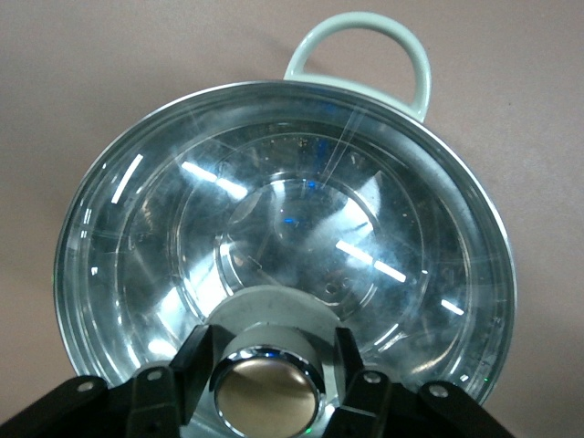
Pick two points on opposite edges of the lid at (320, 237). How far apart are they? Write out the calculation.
Real size ≈ 21.9 cm
Opposite edges: (64, 227), (507, 246)
Size in the image = √((507 - 64)² + (246 - 227)²) = 443 px
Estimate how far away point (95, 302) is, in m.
0.20
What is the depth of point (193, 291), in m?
0.25
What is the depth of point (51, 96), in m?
0.30
